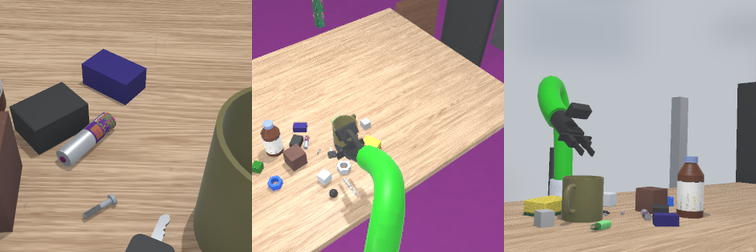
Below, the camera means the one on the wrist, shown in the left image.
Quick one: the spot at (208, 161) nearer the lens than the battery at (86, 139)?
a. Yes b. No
a.
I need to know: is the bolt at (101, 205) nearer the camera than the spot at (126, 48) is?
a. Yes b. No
a.
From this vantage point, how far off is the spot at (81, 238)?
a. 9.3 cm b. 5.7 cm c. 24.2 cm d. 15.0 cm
c.
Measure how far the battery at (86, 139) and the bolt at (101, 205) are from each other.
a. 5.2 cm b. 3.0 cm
a.
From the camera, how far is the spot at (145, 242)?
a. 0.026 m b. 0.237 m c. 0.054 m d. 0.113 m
b.
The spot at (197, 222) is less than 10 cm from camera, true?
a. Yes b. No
b.
